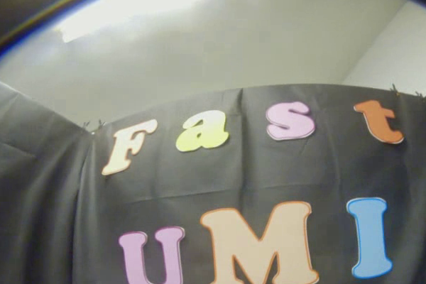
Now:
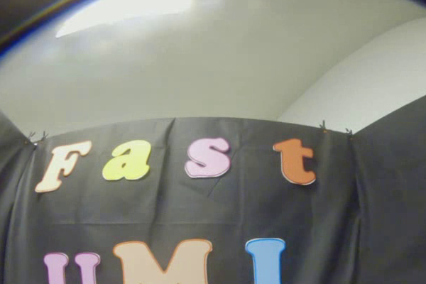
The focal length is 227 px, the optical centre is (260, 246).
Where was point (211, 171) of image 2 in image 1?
[296, 132]
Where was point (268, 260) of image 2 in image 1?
[370, 221]
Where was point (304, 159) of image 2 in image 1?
[388, 119]
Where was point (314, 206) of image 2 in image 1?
[408, 166]
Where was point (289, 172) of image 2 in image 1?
[376, 131]
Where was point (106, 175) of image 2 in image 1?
[180, 146]
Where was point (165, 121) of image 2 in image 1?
[233, 92]
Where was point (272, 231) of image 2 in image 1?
[372, 190]
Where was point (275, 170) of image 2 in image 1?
[363, 130]
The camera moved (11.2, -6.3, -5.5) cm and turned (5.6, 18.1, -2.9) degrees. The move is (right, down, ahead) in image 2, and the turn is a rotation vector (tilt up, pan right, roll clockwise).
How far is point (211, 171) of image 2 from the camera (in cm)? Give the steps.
In image 1: (296, 132)
Lens distortion: too large to triangulate
Estimated depth ≈ 88.5 cm
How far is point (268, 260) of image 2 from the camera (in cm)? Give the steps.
In image 1: (370, 221)
Lens distortion: too large to triangulate
Estimated depth ≈ 84.8 cm
